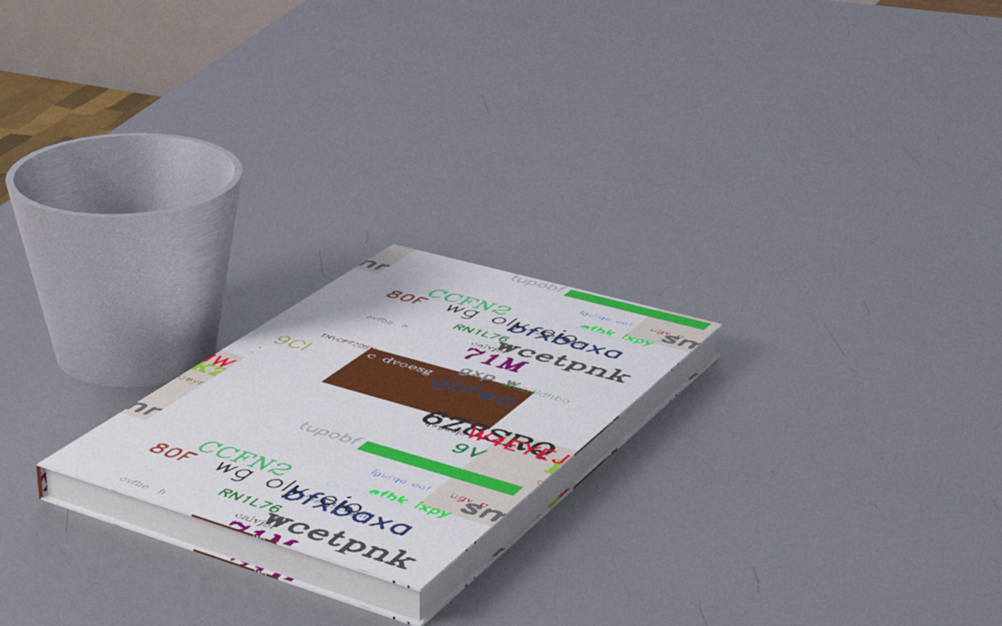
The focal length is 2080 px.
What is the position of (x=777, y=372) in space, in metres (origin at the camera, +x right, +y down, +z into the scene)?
(0.112, 0.024, 0.842)

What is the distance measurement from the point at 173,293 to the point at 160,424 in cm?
6.4

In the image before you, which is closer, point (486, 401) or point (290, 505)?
point (290, 505)

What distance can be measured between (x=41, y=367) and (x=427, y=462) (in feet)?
0.620

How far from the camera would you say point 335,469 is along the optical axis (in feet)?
2.407

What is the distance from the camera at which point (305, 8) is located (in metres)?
1.294

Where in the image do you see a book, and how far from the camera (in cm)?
[386, 429], 76.1 cm

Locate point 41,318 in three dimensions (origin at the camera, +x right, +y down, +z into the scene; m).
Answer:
(-0.194, 0.002, 0.878)

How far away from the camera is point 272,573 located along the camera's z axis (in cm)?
69.6

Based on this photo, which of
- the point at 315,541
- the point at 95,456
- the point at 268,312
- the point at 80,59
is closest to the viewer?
the point at 315,541

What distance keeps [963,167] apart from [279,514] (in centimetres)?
49.2

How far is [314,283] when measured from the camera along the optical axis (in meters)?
0.915

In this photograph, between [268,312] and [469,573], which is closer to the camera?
[469,573]

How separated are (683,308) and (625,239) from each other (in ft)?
0.261

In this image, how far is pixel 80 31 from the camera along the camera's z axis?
3.648 metres

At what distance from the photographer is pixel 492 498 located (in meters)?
0.716

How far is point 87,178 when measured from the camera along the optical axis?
2.802 feet

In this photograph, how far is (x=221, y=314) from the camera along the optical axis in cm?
88.4
